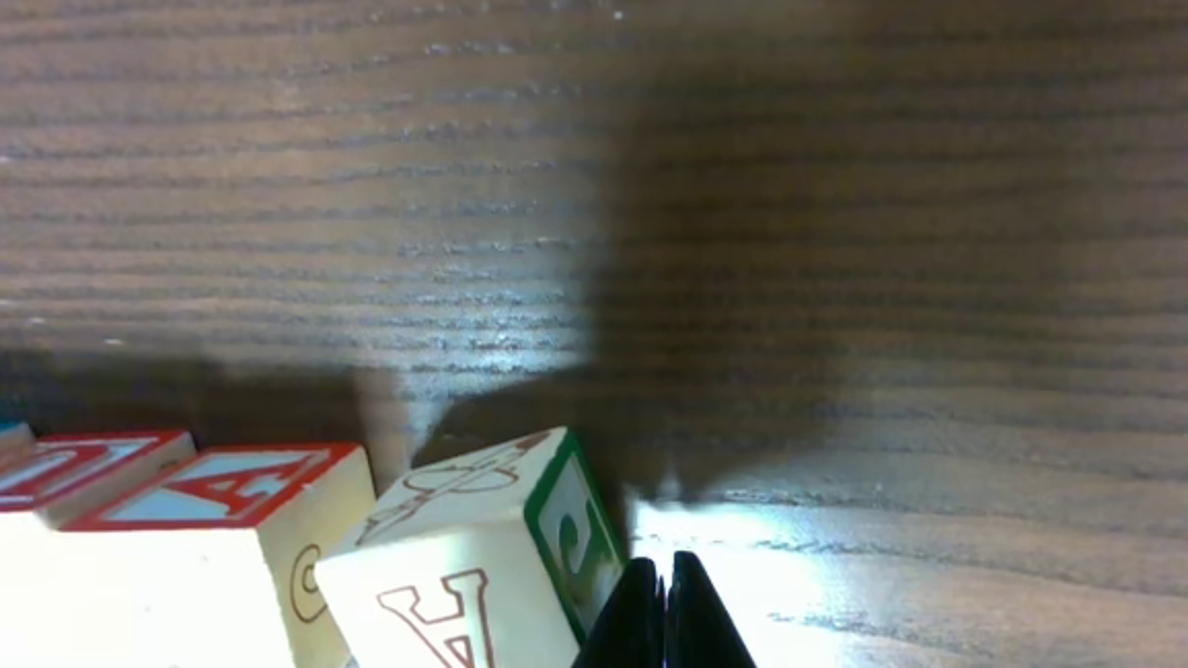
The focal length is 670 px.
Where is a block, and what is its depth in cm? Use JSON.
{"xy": [467, 578], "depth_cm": 8.2}
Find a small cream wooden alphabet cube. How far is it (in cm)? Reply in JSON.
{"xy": [62, 473], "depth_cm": 9.9}
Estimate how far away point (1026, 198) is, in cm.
9.2
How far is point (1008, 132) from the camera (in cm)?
9.0
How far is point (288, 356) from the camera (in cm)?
10.9
